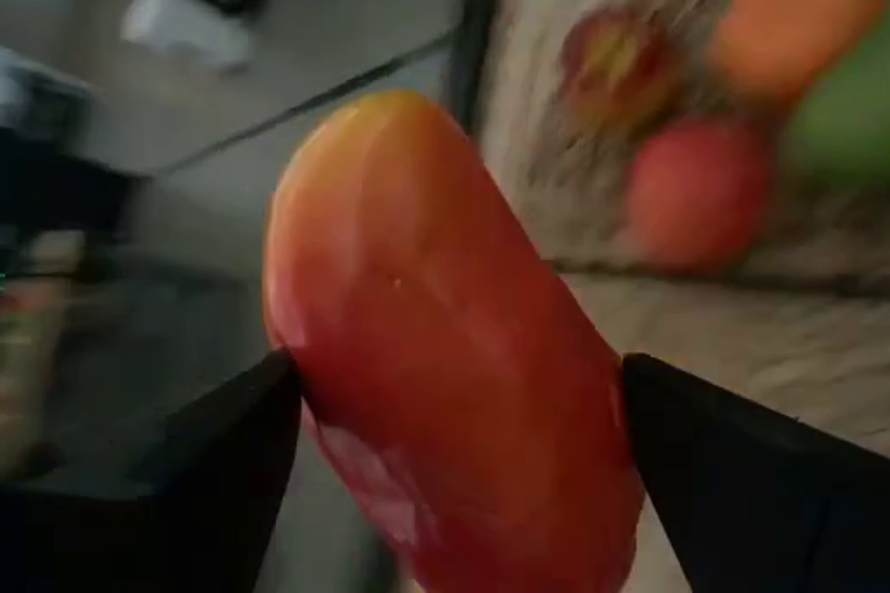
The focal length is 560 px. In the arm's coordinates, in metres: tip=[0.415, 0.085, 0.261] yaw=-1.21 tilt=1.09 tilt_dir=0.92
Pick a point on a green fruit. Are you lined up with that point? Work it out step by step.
Green fruit: at (878, 125)
Spot straight below the gripper: (470, 384)
Gap right in the image ≈ 0.080 m
Gap up in the image ≈ 0.130 m
Image right, in the arm's axes = (cos(yaw), sin(yaw)) = (cos(-1.21), sin(-1.21)) = (0.353, -0.936)
Image up, in the arm's axes = (-sin(yaw), cos(yaw)) = (0.936, 0.353)
Move = gap right × image right + gap up × image up = 0.080 × (0.353, -0.936) + 0.130 × (0.936, 0.353) = (0.150, -0.029) m
Target = tip + move = (0.415, 0.085) + (0.150, -0.029) = (0.565, 0.056) m
Length of the move = √(0.150² + (-0.029)²) = 0.153 m
Lined up (within 0.02 m)? 0.153 ≥ 0.02, so no
